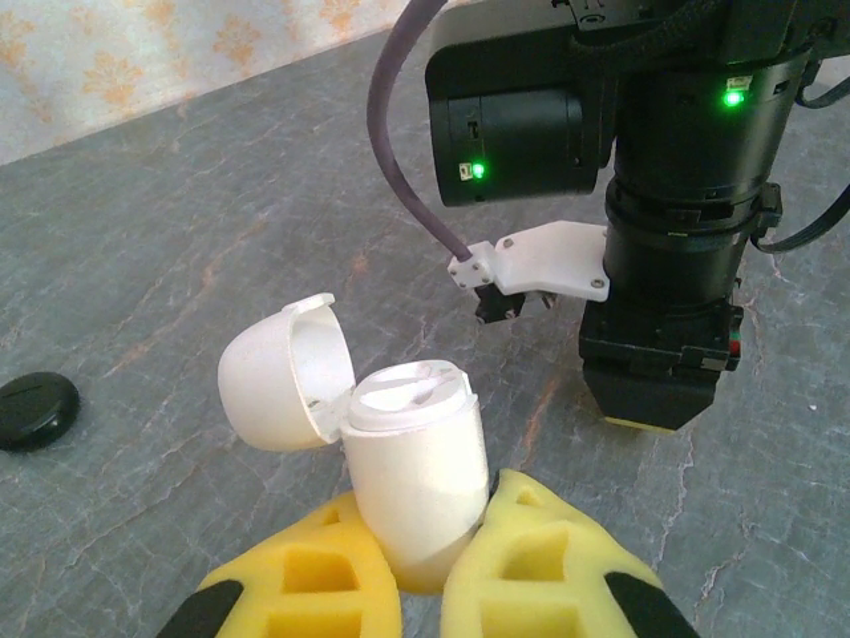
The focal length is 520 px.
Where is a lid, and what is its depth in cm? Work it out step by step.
Pixel: (287, 371)
Endpoints: (269, 318), (305, 447)
Span in the image = √((305 - 269)² + (447 - 318)²) = 134 px
Real span ≈ 1.9 cm
Depth = focal length × real span / span in the image = 520 × 1.9 / 134 = 7.4 cm
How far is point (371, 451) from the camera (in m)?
0.070
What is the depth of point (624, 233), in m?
0.217
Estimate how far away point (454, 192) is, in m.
0.196
